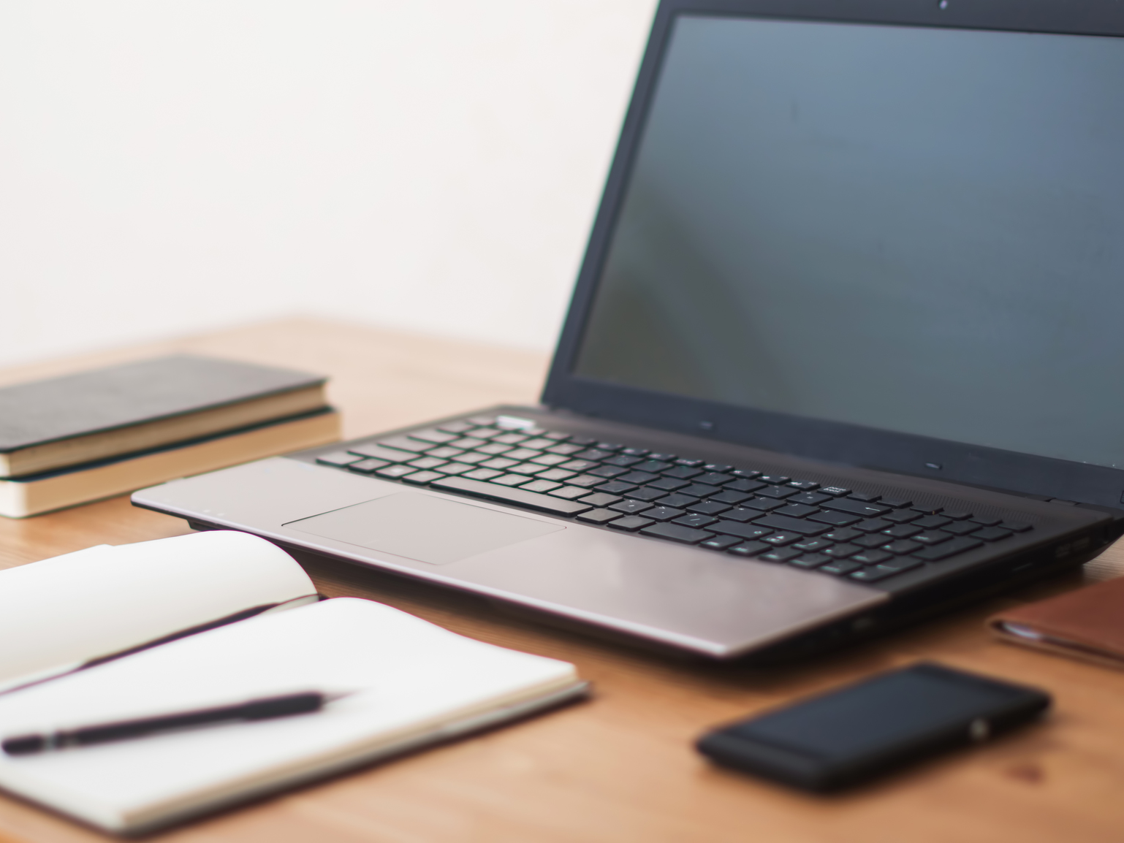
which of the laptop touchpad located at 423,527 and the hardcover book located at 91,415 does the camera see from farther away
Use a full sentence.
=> Of the laptop touchpad located at 423,527 and the hardcover book located at 91,415, the more distant from the viewpoint is the hardcover book.
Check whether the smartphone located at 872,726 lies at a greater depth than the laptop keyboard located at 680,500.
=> no
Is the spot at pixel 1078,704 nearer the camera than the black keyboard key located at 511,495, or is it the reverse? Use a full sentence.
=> Between the spot at pixel 1078,704 and the black keyboard key located at 511,495, the one closer to the camera is the spot at pixel 1078,704.
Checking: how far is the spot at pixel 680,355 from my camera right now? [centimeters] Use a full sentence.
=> The camera sees the spot at pixel 680,355 at a depth of 109.3 centimeters.
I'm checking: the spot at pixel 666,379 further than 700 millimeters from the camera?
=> yes
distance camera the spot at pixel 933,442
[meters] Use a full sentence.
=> The spot at pixel 933,442 is at a depth of 0.991 meters.
